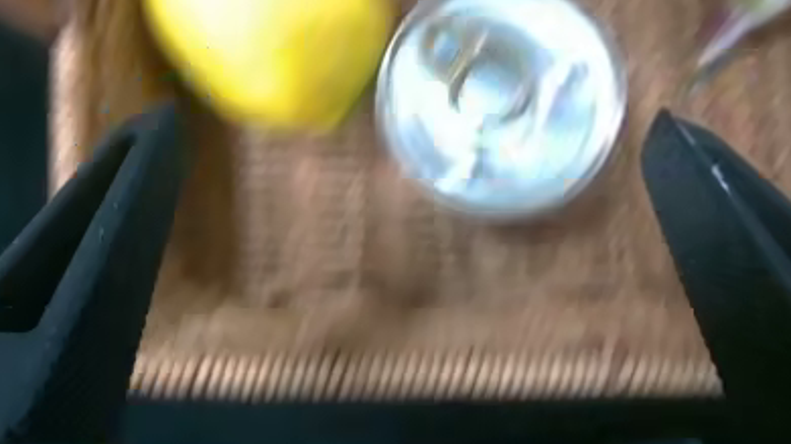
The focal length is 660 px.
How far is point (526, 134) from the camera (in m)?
0.183
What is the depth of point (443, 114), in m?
0.184
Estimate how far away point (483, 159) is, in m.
0.183
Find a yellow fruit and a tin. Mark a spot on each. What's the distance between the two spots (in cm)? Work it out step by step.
Yellow fruit: pixel (268, 5), depth ≈ 16.8 cm
Tin: pixel (501, 76), depth ≈ 18.4 cm
Offset across the image ≈ 6.5 cm
Depth offset = 18.4 − 16.8 = 1.6 cm
Straight-line distance = √(offset across the image² + depth offset²) = √(6.5² + 1.6²) = 6.7 cm
